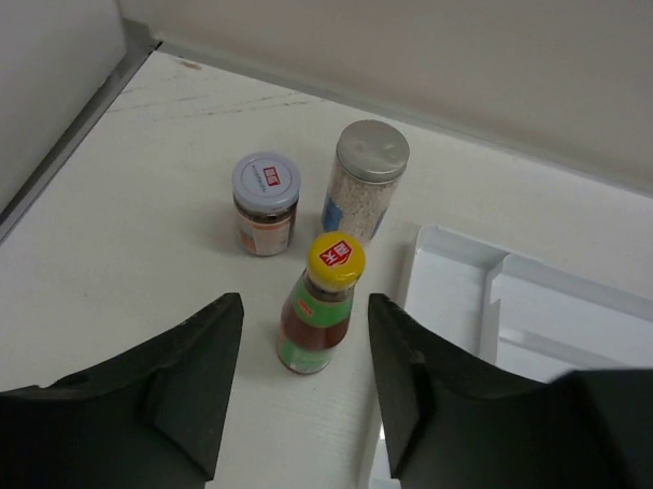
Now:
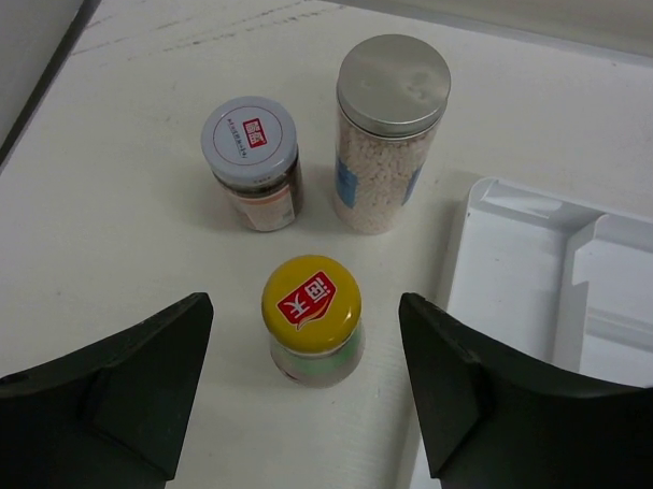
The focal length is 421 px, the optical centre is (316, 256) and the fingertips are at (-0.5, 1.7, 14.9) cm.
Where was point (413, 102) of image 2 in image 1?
[386, 161]
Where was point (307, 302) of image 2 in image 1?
[335, 255]
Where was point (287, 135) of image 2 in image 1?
[295, 181]
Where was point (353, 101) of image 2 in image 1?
[348, 156]
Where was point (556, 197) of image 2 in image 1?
[477, 240]
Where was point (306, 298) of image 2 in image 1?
[335, 253]
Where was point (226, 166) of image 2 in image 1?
[250, 196]
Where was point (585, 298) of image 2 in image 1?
[498, 312]
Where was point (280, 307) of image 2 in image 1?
[320, 257]
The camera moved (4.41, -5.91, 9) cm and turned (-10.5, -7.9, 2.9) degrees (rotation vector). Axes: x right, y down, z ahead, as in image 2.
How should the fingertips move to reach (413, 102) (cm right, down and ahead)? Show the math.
Match in image 1: (386, 161)
Lens distortion: small
Corrected for the turn = (386, 161) rotated by (10.5, 7.9, -2.9) degrees = (447, 65)
Disparity in y = 65 - 102 = -37 px
Pixels from centre = 65 - 256 = -191 px
Depth = (focal length * move down - pixels from centre * move ahead) / disparity = (421 * (-5.91) - (-191) * 9) / (-37) = (-2488.11 - (-1719)) / (-37) = -769.11 / (-37) = 20.8 cm
Right of the camera = (x - centre x) * depth / focal length = (413 - 316) * 20.8 / 421 = 4.8 cm
Down from the camera = (y - centre y) * depth / focal length = (102 - 256) * 20.8 / 421 = -7.6 cm
Offset = (right, down, depth) - fingertips = (4.8, -7.6, 20.8) - (-0.5, 1.7, 14.9) = (5.3, -9.3, 5.9) cm
Between the fingers? no
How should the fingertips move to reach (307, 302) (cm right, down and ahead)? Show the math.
Match in image 1: (335, 255)
Lens distortion: small
Corrected for the turn = (335, 255) rotated by (10.5, 7.9, -2.9) degrees = (393, 174)
Disparity in y = 174 - 302 = -128 px
Pixels from centre = 174 - 256 = -82 px
Depth = (focal length * move down - pixels from centre * move ahead) / disparity = (421 * (-5.91) - (-82) * 9) / (-128) = (-2488.11 - (-738)) / (-128) = -1750.11 / (-128) = 13.7 cm
Right of the camera = (x - centre x) * depth / focal length = (307 - 316) * 13.7 / 421 = -0.3 cm
Down from the camera = (y - centre y) * depth / focal length = (302 - 256) * 13.7 / 421 = 1.5 cm
Offset = (right, down, depth) - fingertips = (-0.3, 1.5, 13.7) - (-0.5, 1.7, 14.9) = (0.2, -0.2, -1.2) cm
Between the fingers? maybe
